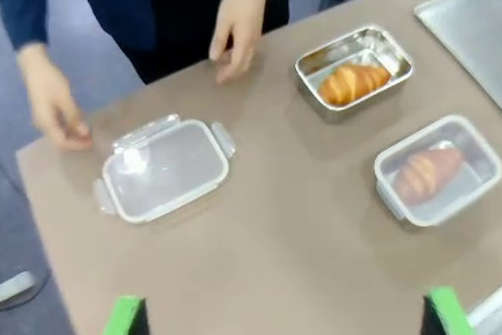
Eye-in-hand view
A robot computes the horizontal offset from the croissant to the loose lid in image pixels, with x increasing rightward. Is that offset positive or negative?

negative

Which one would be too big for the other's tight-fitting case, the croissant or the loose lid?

the loose lid

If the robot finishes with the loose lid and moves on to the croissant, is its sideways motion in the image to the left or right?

right

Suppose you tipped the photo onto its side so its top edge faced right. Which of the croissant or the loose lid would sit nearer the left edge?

the loose lid

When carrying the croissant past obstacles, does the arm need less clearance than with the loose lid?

yes

